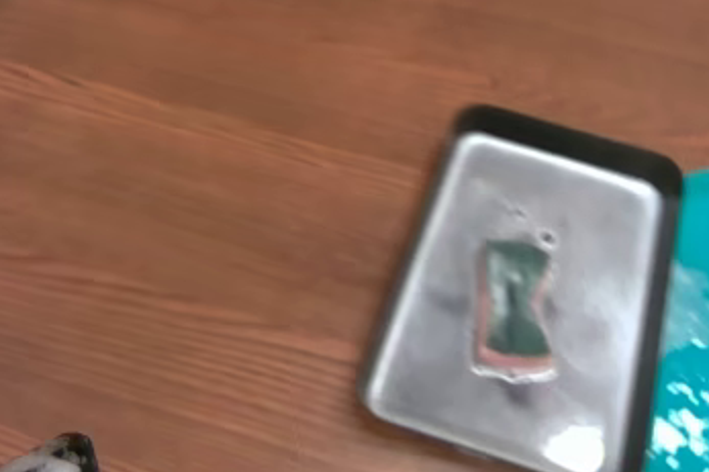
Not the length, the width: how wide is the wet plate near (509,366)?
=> Approx. 188 mm
